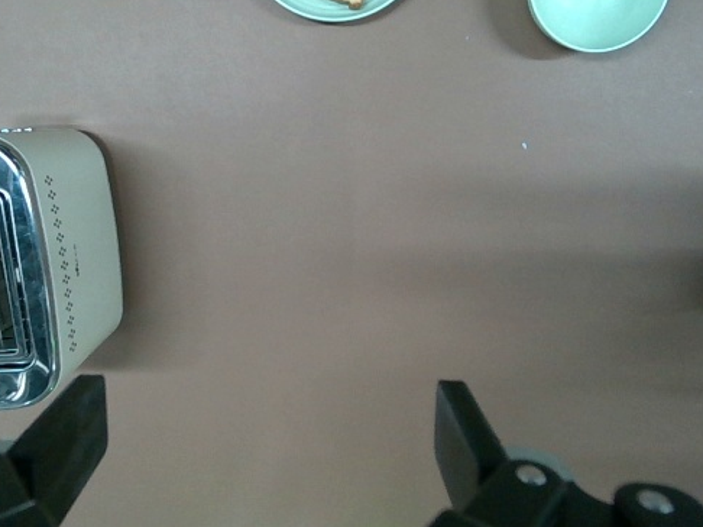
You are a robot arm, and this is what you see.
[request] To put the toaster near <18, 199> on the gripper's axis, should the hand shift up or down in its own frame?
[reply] It's up.
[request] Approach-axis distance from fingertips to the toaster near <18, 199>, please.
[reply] About 315 mm, forward only.
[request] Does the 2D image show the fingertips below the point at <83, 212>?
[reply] Yes.
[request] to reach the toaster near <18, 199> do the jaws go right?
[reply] No.
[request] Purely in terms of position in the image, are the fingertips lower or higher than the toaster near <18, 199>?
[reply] In the image, the fingertips appear lower than the toaster near <18, 199>.
